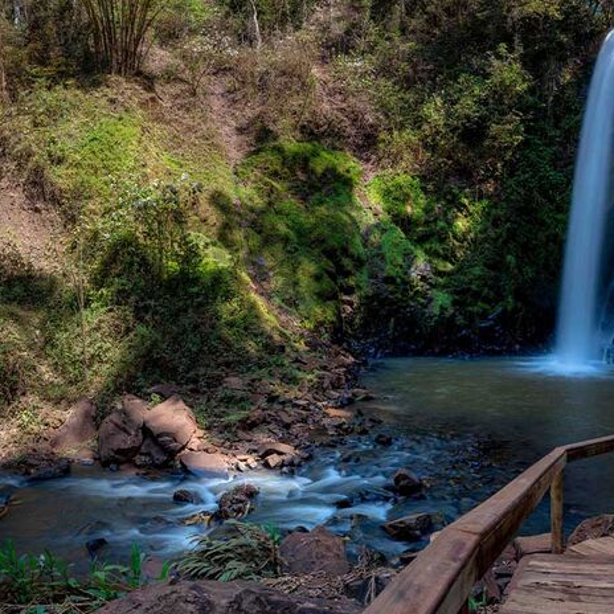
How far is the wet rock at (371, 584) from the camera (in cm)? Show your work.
Endpoints: (358, 603), (393, 569)
Actual size ≈ 35.4 cm
Size in the image = √((393 - 358)² + (603 - 569)²) = 49 px
Focal length ≈ 590 px
Depth = focal length × actual size / size in the image = 590 × 35.4 / 49 = 426.2 cm
